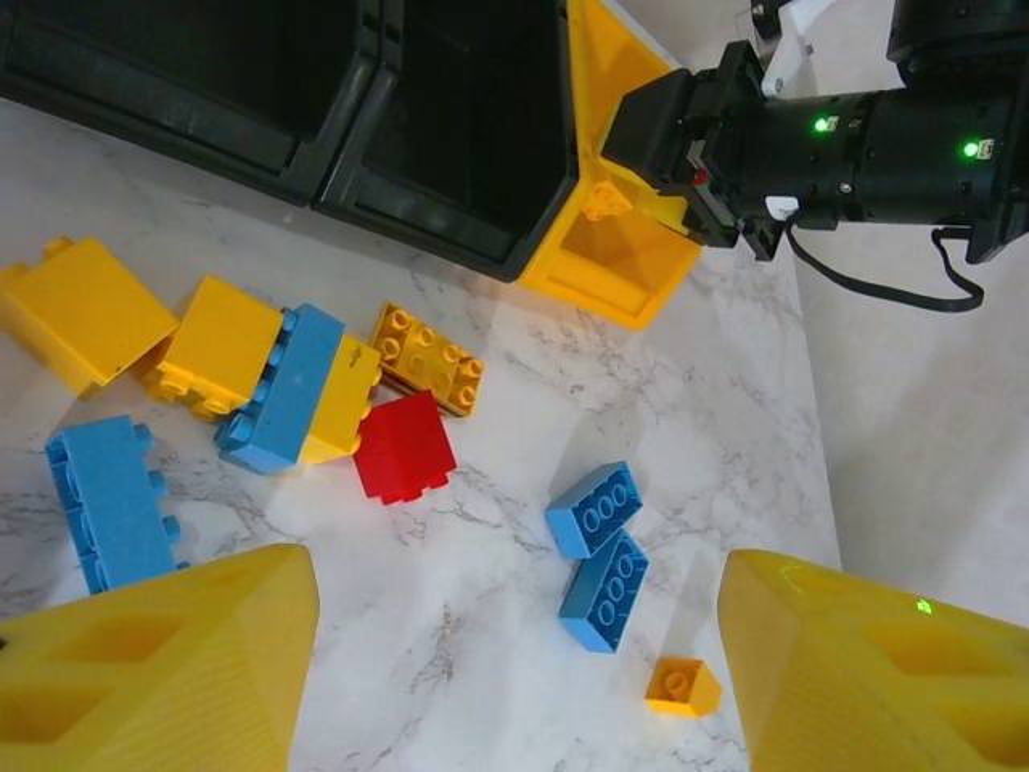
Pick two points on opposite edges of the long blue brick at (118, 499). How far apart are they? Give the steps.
Actual size ≈ 3.5 cm
Endpoints: (66, 516), (166, 485)
Apparent size = √((166 − 66)² + (516 − 485)²) = 105 px
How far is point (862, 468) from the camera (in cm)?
68.9
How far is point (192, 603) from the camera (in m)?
0.072
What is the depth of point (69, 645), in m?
0.065
